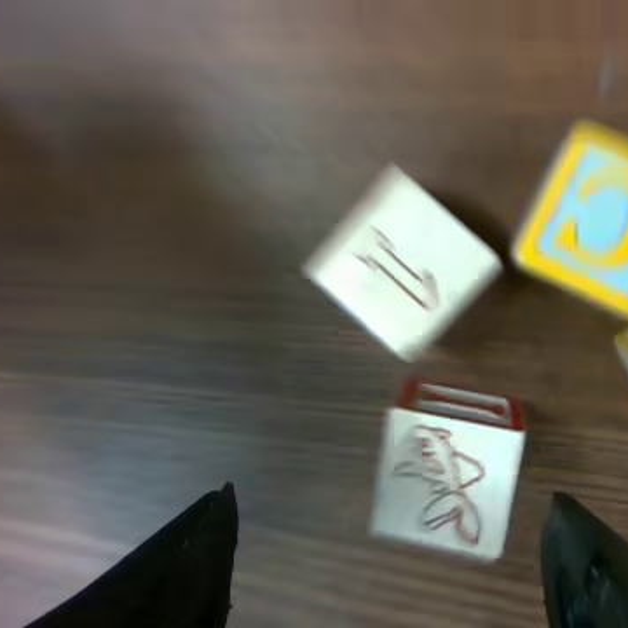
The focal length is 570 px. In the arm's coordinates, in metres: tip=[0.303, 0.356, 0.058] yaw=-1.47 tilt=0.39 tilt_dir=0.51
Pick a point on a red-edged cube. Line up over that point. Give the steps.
Red-edged cube: at (445, 471)
Where the gripper would land: (410, 460)
Offset right in the picture ≈ 0.008 m
Offset up in the picture ≈ -0.002 m
Picture right, in the arm's axes = (cos(yaw), sin(yaw)) = (cos(-1.47), sin(-1.47)) = (0.101, -0.995)
Picture up, in the arm's axes = (-sin(yaw), cos(yaw)) = (0.995, 0.101)
Move = offset right * picture right + offset up * picture up = 0.008 * (0.101, -0.995) + (-0.002) * (0.995, 0.101) = (-0.001, -0.008) m
Target = tip + move = (0.303, 0.356) + (-0.001, -0.008) = (0.302, 0.348) m
Distance to move = sqrt((-0.001)^2 + (-0.008)^2) = 0.008 m
Lined up before moving (within 0.02 m)? 0.008 < 0.02, so yes
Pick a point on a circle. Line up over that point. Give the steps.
Circle: at (613, 218)
Where the gripper would land: (410, 460)
Offset right in the picture ≈ 0.040 m
Offset up in the picture ≈ 0.052 m
Picture right, in the arm's axes = (cos(yaw), sin(yaw)) = (cos(-1.47), sin(-1.47)) = (0.101, -0.995)
Picture up, in the arm's axes = (-sin(yaw), cos(yaw)) = (0.995, 0.101)
Move = offset right * picture right + offset up * picture up = 0.040 * (0.101, -0.995) + 0.052 * (0.995, 0.101) = (0.056, -0.035) m
Target = tip + move = (0.303, 0.356) + (0.056, -0.035) = (0.359, 0.321) m
Distance to move = sqrt(0.056^2 + (-0.035)^2) = 0.066 m
Lined up before moving (within 0.02 m)? 0.066 >= 0.02, so no
